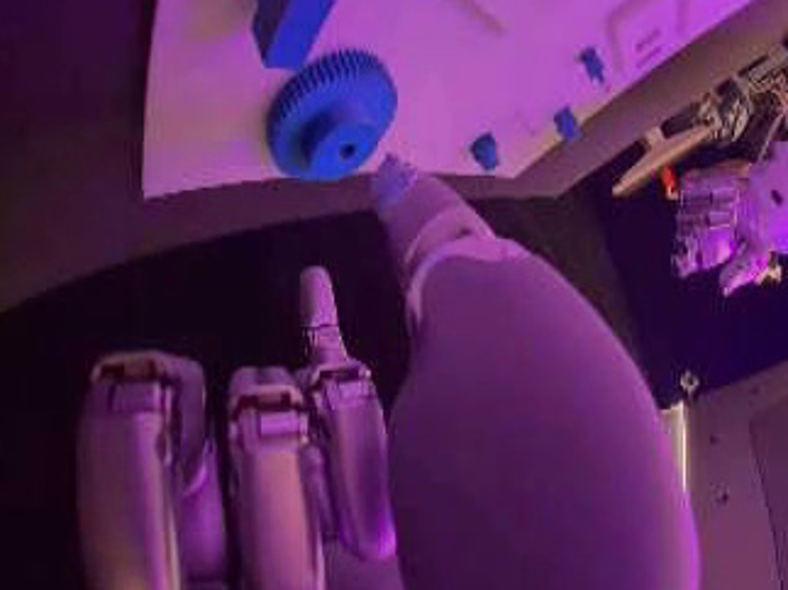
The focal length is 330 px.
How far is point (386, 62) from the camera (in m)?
0.126
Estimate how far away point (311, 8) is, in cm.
6.2
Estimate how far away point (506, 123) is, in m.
0.239
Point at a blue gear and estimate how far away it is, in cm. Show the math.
Position in the image: (330, 118)
Opposite edges: (280, 168), (382, 66)
Apparent size = √((382 − 280)² + (168 − 66)²) = 144 px
Real size ≈ 5.5 cm
Depth = focal length × real size / apparent size = 330 × 5.5 / 144 = 12.6 cm
